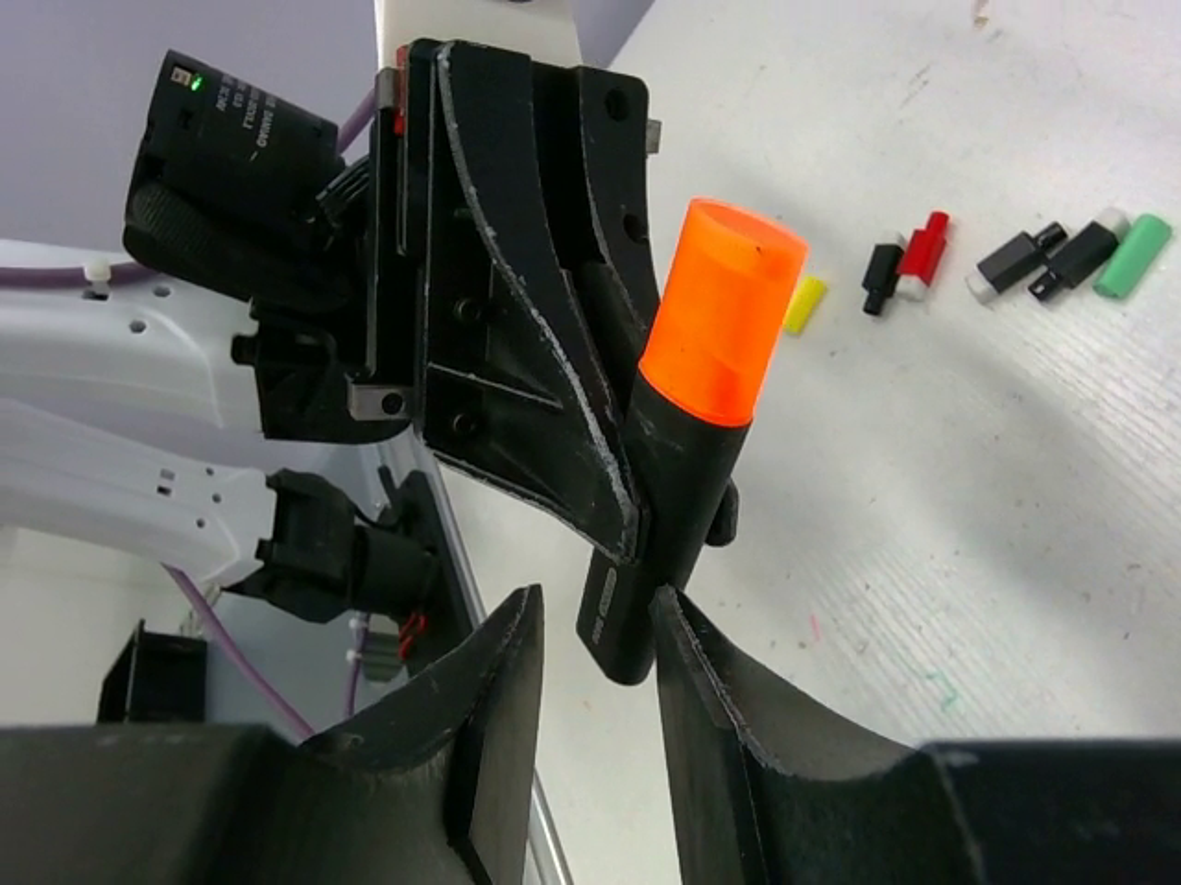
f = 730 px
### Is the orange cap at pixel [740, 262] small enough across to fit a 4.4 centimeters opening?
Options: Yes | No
Yes

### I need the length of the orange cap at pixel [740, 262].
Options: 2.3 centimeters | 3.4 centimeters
3.4 centimeters

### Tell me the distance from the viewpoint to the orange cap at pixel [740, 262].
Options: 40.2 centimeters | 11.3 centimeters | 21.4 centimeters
11.3 centimeters

